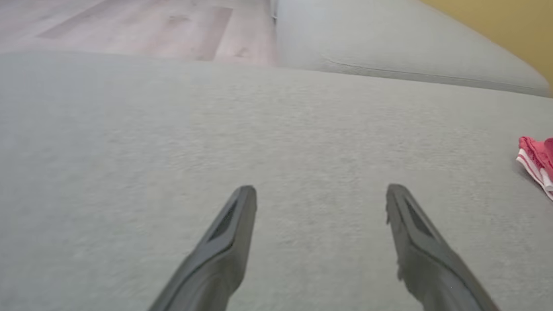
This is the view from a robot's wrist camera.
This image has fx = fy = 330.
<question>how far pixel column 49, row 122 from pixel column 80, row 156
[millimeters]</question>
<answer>59 mm</answer>
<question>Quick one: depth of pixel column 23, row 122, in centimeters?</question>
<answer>26.6 cm</answer>
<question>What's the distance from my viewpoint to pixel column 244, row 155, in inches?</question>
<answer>9.5 in</answer>
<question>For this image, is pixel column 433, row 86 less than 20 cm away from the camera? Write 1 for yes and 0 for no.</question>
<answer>0</answer>
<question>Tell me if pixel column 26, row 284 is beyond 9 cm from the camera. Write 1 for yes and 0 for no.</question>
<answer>1</answer>
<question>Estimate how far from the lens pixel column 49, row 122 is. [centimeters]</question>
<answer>26.7 cm</answer>
